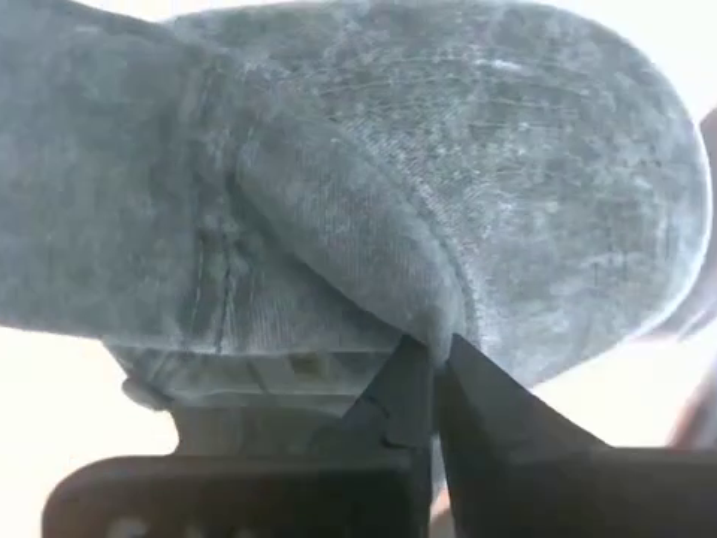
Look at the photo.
The spot at pixel <438, 262> appears at a camera distance of 11.0 centimetres.
The distance from the camera to the crown located at <427, 332> is 10.5 centimetres.
A string stretched from the spot at pixel <599, 94> to the crown located at <427, 332> would measure 8.4 centimetres.
The spot at pixel <514, 317> lies at roughly 13.4 centimetres from the camera.
Comparing the spot at pixel <398, 298> and the spot at pixel <466, 440>, the more distant object is the spot at pixel <398, 298>.
The z-distance from the camera to the spot at pixel <401, 314> is 10.8 centimetres.
The camera is separated from the spot at pixel <599, 94> by 12.9 centimetres.
From the viewpoint of this photo, the spot at pixel <114, 105> is 11.8 centimetres away.
